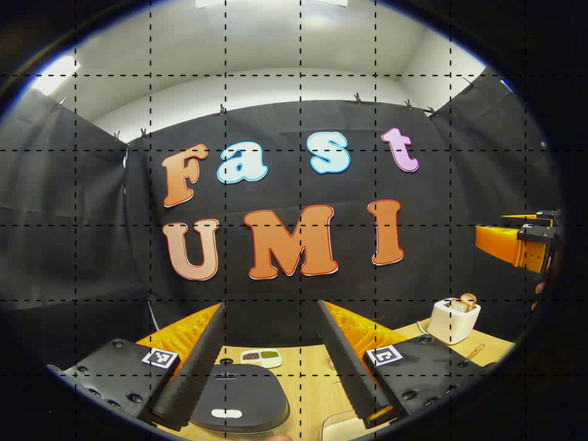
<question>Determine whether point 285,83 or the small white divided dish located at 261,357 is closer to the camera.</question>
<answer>small white divided dish located at 261,357</answer>
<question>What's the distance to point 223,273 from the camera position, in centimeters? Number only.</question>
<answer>79.3</answer>
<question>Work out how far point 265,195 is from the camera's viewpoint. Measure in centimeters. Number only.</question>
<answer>82.1</answer>
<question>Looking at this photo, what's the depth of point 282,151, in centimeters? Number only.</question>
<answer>85.1</answer>
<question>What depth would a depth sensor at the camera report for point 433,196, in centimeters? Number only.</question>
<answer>72.3</answer>
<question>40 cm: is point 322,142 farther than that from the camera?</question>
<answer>yes</answer>
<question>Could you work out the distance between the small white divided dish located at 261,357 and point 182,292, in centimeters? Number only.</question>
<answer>55.2</answer>
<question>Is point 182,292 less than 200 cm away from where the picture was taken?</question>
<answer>yes</answer>
